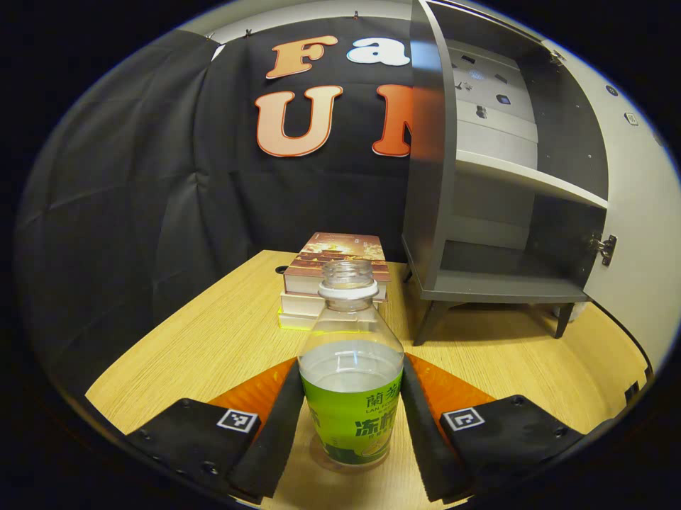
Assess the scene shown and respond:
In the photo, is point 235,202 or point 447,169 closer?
point 447,169

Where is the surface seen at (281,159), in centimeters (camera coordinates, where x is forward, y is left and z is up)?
(69.9, 20.8, 37.5)

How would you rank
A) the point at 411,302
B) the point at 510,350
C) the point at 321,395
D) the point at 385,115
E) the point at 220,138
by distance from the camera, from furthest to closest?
the point at 220,138, the point at 385,115, the point at 411,302, the point at 510,350, the point at 321,395

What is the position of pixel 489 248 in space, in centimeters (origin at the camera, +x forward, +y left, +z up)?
(45.9, -35.6, 1.9)

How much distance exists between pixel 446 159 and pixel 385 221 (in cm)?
48.6

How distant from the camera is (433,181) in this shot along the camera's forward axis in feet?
0.876

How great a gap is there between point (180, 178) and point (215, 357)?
720 mm

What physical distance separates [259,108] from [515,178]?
840 millimetres

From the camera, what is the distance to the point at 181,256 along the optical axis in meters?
0.685

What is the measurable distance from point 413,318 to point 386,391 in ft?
1.156

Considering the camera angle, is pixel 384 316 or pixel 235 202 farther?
pixel 235 202

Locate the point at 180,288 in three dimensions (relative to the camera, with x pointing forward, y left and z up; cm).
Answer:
(68.1, 59.7, -13.9)

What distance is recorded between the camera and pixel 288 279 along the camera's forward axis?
14.76 inches

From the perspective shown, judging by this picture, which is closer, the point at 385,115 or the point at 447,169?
the point at 447,169

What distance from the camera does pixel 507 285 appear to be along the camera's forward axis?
281 millimetres

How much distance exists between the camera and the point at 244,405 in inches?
2.97

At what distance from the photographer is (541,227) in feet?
1.311

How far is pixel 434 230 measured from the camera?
0.260 m

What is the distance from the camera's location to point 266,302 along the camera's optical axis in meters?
0.474

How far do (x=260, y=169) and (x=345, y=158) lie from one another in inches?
12.34

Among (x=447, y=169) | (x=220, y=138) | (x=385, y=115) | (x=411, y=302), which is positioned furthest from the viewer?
(x=220, y=138)

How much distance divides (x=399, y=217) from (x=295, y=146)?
0.439 m

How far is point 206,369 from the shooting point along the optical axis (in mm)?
264
